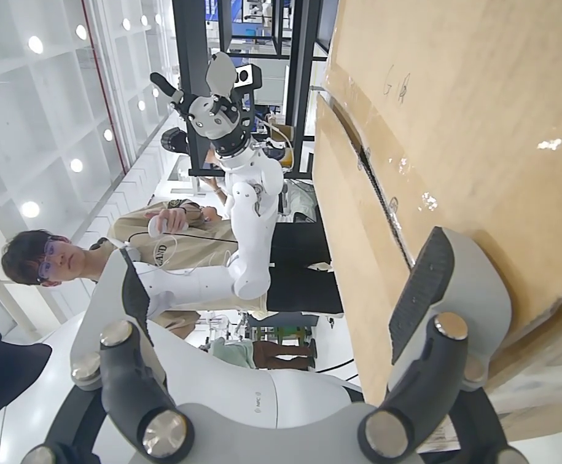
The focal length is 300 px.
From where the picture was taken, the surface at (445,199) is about 105 millimeters away.
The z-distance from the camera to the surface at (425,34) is 115 millimeters.
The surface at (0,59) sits 3037 millimeters from the camera.
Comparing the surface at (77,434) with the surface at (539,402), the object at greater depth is the surface at (539,402).
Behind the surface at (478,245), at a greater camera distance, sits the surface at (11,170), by 3243 millimeters.
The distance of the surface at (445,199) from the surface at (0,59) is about 4666 millimeters.
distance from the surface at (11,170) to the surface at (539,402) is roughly 4583 millimeters
